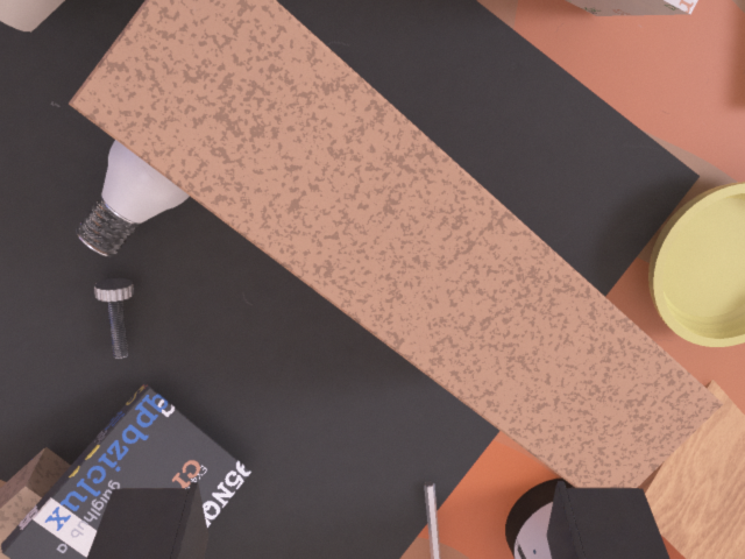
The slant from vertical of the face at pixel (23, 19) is 17°.
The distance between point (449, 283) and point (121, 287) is 0.144 m.
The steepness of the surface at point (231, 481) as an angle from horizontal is 29°.
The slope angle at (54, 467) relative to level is 90°.
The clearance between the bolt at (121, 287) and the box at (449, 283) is 0.065 m.
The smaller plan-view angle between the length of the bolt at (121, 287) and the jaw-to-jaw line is 88°.
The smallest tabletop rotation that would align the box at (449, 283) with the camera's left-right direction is 41°.
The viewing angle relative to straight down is 21°.
